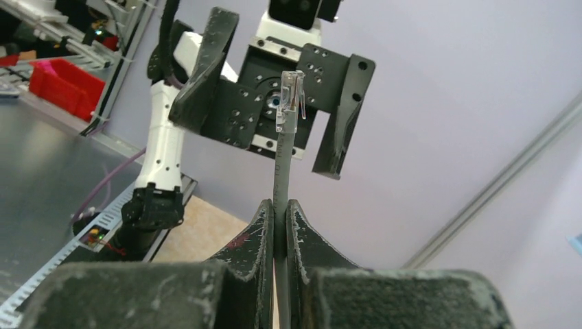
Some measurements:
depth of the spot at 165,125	0.523 m.
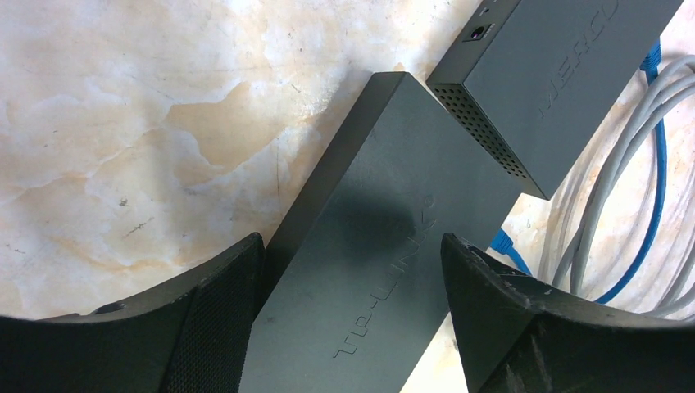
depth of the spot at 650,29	0.202 m.
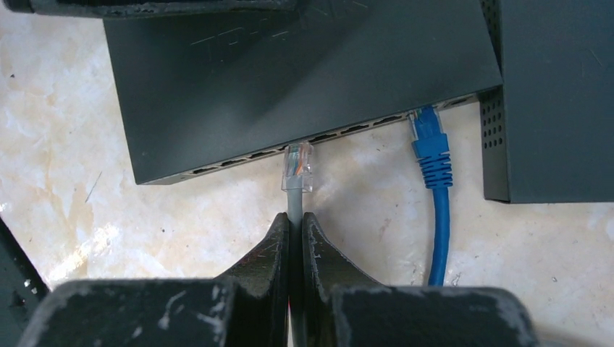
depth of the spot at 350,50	0.125 m.
